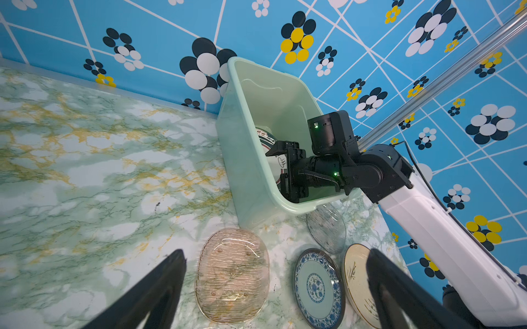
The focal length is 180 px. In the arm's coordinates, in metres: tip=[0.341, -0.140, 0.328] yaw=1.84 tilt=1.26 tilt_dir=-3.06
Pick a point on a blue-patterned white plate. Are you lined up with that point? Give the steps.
Blue-patterned white plate: at (317, 282)
Spot straight below the gripper: (172, 310)
Offset right in the picture ≈ 0.304 m
Offset up in the picture ≈ 0.057 m
Picture right, in the arm's axes = (cos(yaw), sin(yaw)) = (cos(1.84), sin(1.84)) = (-0.266, 0.964)
Picture up, in the arm's axes = (-sin(yaw), cos(yaw)) = (-0.964, -0.266)
Move = offset right × picture right + offset up × picture up = 0.304 × (-0.266, 0.964) + 0.057 × (-0.964, -0.266) = (-0.136, 0.278) m
New position = tip + move = (0.341, -0.140) + (-0.136, 0.278) = (0.205, 0.138) m
Length of the move = √((-0.136)² + 0.278²) = 0.309 m
Lined up (within 0.02 m)? 0.309 ≥ 0.02, so no
